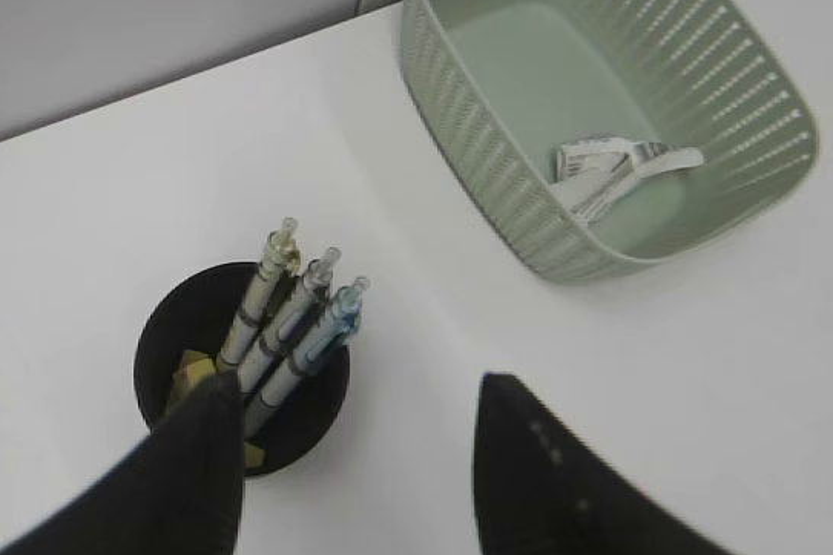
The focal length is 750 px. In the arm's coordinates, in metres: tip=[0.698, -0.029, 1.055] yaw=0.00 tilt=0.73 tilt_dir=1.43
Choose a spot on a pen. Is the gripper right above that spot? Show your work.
Pen: at (336, 325)
Going straight down, the gripper lands at: (279, 487)
Gap right in the picture ≈ 0.014 m
Gap up in the picture ≈ 0.055 m
Picture right, in the arm's axes = (cos(yaw), sin(yaw)) = (cos(0.00), sin(0.00)) = (1.000, 0.000)
Picture up, in the arm's axes = (-sin(yaw), cos(yaw)) = (0.000, 1.000)
Move = gap right × picture right + gap up × picture up = 0.014 × (1.000, 0.000) + 0.055 × (0.000, 1.000) = (0.014, 0.055) m
Target = tip + move = (0.698, -0.029) + (0.014, 0.055) = (0.712, 0.026) m
Length of the move = √(0.014² + 0.055²) = 0.057 m
Lined up (within 0.02 m)? 0.057 ≥ 0.02, so no
